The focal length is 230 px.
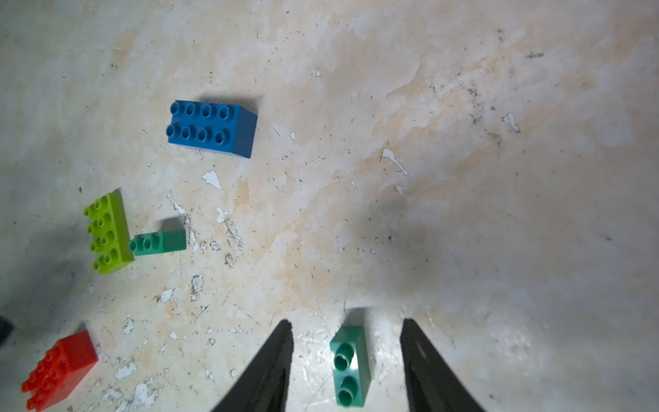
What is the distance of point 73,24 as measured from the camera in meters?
0.265

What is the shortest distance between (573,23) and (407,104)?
8.6cm

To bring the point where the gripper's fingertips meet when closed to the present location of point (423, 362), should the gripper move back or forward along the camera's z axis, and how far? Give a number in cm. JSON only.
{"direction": "back", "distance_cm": 2.4}

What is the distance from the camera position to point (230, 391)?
0.060 m

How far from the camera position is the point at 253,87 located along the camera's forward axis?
177mm

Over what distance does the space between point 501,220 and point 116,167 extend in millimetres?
325

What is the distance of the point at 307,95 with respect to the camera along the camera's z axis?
0.162 metres

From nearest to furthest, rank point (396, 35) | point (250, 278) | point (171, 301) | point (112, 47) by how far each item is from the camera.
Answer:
point (396, 35) < point (250, 278) < point (171, 301) < point (112, 47)

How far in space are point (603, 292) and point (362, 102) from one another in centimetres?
15.2

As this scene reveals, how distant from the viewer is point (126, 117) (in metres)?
0.225

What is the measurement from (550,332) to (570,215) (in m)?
0.054

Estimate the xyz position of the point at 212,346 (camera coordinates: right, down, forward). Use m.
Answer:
(-0.098, 0.105, 0.178)

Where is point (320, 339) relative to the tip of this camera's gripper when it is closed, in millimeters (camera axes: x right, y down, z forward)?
(-13, 34, 56)

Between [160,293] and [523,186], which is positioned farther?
[160,293]

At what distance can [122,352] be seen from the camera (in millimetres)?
211

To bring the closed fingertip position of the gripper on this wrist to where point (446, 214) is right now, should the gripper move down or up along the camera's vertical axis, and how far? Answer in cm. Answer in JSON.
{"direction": "up", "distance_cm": 4.3}

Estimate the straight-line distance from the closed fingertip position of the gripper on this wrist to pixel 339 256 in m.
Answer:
0.056

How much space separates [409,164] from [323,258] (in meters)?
0.077

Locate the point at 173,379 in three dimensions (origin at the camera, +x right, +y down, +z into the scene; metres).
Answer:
(-0.138, 0.137, 0.190)

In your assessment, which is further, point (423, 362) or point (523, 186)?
point (523, 186)

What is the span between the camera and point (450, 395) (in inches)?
2.37

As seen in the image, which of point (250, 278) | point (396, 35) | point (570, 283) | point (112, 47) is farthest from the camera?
point (112, 47)

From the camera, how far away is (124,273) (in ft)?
0.705

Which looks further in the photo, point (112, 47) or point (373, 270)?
point (112, 47)

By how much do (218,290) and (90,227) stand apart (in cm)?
14.7

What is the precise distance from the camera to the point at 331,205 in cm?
15.2

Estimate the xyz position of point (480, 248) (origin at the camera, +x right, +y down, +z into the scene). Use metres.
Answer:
(0.075, 0.024, 0.124)
